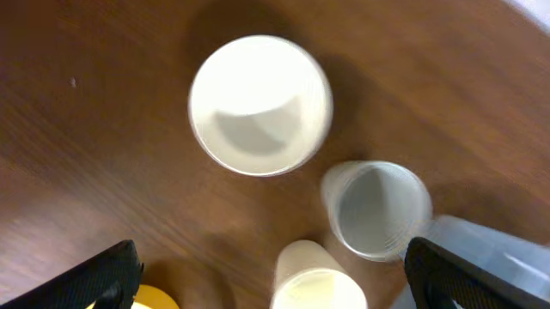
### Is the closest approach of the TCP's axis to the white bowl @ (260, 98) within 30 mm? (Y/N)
Y

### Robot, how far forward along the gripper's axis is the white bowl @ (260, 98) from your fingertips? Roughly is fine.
204 mm

